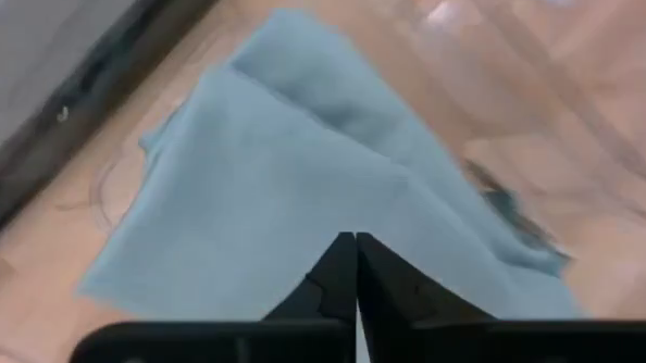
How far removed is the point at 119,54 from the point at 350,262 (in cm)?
17.2

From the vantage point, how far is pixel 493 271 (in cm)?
14.0

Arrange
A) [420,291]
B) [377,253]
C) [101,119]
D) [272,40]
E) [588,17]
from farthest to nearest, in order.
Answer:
[588,17]
[101,119]
[272,40]
[377,253]
[420,291]

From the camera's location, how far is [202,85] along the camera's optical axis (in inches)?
5.28

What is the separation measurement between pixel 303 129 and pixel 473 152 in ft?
0.393

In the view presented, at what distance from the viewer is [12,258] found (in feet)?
0.598

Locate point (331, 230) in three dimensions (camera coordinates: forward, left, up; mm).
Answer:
(149, -3, -21)

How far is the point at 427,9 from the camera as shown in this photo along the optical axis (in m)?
0.205

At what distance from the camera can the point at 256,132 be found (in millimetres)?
140

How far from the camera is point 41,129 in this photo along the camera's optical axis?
178 mm

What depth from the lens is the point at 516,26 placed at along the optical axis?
210 millimetres

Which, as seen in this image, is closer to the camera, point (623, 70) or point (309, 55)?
point (309, 55)

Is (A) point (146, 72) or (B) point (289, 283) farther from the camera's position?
(A) point (146, 72)

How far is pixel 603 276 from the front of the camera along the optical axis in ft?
0.723

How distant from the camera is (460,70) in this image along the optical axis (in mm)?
208

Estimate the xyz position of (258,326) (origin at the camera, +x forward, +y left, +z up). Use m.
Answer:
(0.035, 0.006, -0.014)

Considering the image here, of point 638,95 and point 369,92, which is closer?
point 369,92

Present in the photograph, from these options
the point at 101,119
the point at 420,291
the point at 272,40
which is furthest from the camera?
the point at 101,119

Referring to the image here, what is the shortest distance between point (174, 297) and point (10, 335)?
11.9cm

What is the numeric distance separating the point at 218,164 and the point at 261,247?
0.128 ft

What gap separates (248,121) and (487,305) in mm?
120

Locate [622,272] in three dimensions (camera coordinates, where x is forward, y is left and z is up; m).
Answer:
(0.222, -0.192, -0.058)
